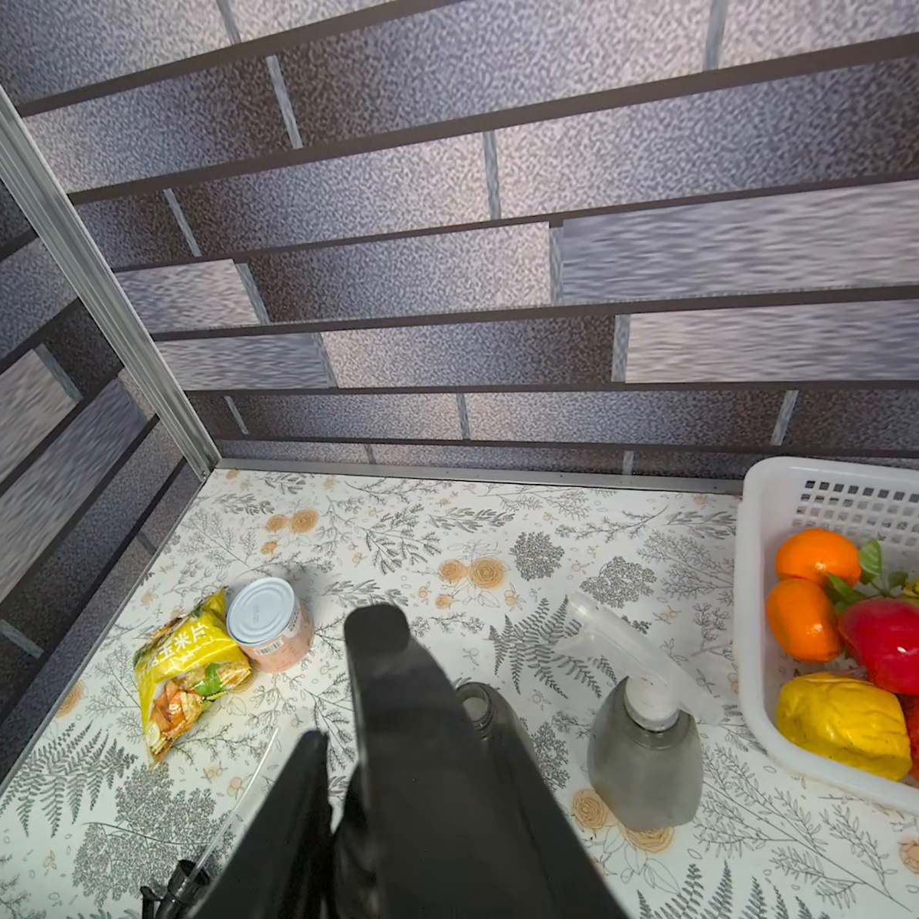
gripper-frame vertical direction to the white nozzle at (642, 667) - down
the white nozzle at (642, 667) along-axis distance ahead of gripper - 15.4 cm
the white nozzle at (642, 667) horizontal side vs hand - right
